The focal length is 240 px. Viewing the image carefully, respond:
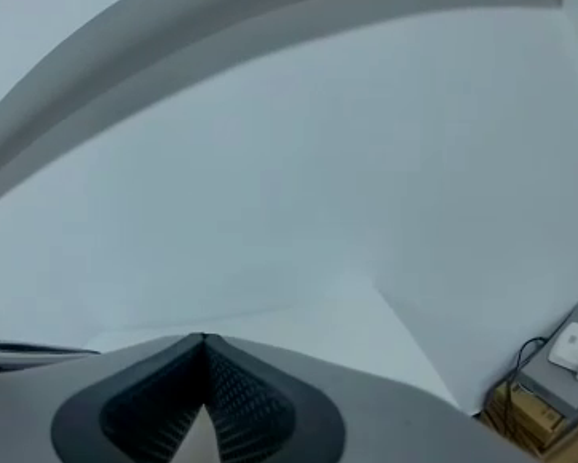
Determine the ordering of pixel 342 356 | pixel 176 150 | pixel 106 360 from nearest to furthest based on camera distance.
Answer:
pixel 106 360, pixel 342 356, pixel 176 150

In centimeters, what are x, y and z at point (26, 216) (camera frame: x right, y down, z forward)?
(-87.6, -4.1, 50.1)

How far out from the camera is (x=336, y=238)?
531mm

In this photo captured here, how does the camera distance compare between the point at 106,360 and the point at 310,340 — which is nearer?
the point at 106,360

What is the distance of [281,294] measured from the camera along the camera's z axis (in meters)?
0.556

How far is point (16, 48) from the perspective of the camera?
0.242 m

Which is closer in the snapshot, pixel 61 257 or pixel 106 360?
pixel 106 360

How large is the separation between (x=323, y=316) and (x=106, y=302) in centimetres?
60.9

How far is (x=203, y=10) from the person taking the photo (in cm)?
40.3

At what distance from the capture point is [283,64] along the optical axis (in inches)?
17.51

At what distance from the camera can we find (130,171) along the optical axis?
0.482 m

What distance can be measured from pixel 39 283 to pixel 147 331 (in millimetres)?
515

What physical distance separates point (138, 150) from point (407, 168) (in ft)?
1.993

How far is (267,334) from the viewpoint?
18.81 inches

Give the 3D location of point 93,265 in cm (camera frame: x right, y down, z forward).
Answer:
(-55.3, 11.1, 53.9)

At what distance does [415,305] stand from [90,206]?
2.877ft

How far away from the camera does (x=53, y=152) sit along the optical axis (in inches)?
18.02

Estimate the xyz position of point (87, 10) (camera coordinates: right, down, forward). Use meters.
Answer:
(-0.368, -0.461, 0.256)

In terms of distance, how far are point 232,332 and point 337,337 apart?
22.3 cm

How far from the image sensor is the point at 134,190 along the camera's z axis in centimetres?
49.3

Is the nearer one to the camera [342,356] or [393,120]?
[342,356]

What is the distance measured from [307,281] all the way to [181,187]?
0.356m

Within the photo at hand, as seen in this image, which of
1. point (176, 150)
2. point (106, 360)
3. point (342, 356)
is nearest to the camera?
point (106, 360)
